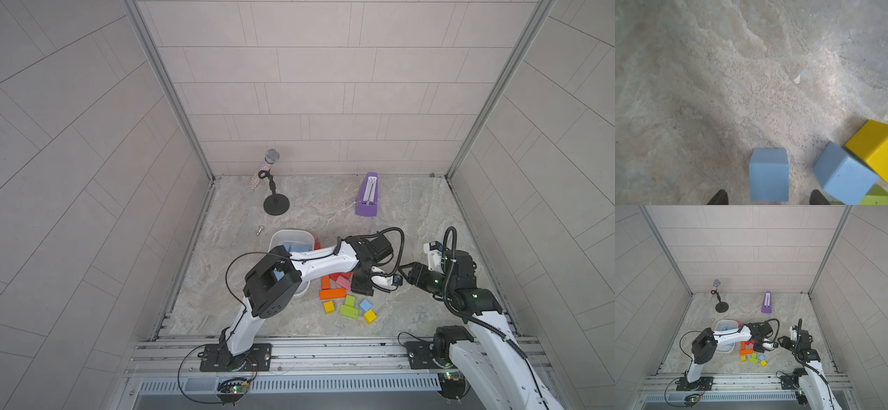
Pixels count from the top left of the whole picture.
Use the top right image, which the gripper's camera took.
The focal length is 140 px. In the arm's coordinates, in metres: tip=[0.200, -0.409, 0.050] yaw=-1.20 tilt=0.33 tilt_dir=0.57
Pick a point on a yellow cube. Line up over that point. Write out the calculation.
Yellow cube: at (883, 150)
Spot straight below the gripper: (770, 187)
Gap right in the image ≈ 0.077 m
Gap up in the image ≈ 0.028 m
Image right, in the arm's axes = (cos(yaw), sin(yaw)) = (cos(-1.20), sin(-1.20)) = (0.362, -0.932)
Image up, in the arm's axes = (-sin(yaw), cos(yaw)) = (0.932, 0.362)
Move = gap right × image right + gap up × image up = 0.077 × (0.362, -0.932) + 0.028 × (0.932, 0.362) = (0.054, -0.062) m
Goal = tip + move = (0.200, -0.409) + (0.054, -0.062) = (0.254, -0.471) m
Distance to move = √(0.054² + (-0.062)²) = 0.082 m
Already lined up (within 0.02 m)? 0.082 ≥ 0.02, so no
